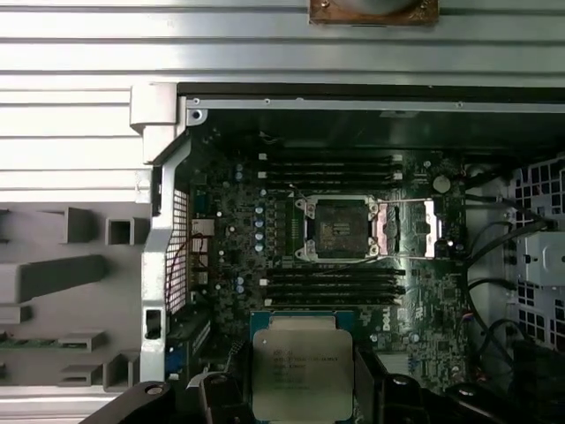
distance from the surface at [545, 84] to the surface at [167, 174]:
46 cm
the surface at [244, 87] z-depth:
25 cm
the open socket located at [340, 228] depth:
39 cm
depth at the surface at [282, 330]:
15 cm
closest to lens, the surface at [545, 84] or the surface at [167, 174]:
the surface at [167, 174]
